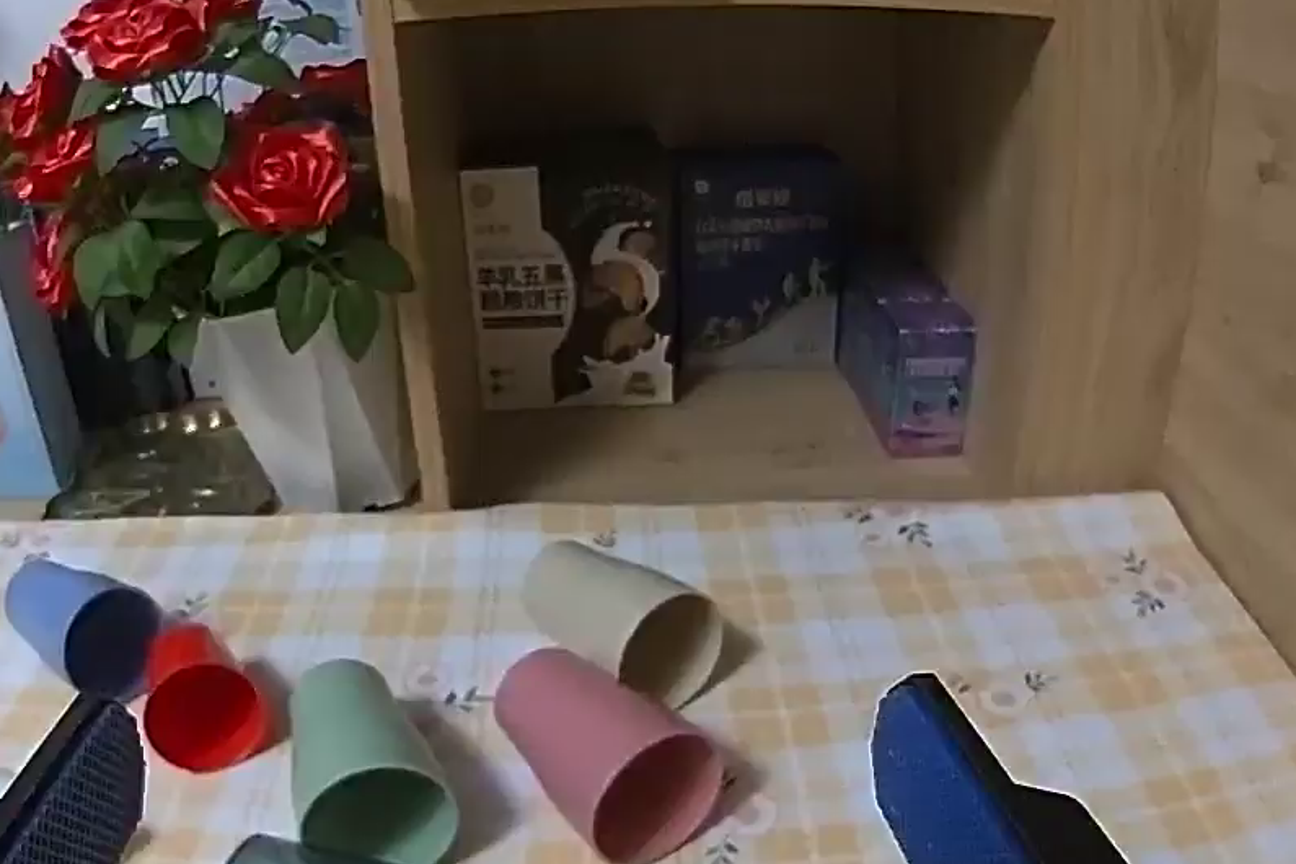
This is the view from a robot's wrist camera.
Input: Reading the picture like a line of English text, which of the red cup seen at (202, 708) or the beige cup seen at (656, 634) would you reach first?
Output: The red cup
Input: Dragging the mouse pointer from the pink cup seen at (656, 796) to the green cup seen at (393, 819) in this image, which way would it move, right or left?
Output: Left
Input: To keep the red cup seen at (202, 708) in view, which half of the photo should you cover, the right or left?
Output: Right
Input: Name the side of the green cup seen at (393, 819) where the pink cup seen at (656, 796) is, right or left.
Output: Right
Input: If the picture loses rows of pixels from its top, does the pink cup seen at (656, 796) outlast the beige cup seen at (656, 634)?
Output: Yes
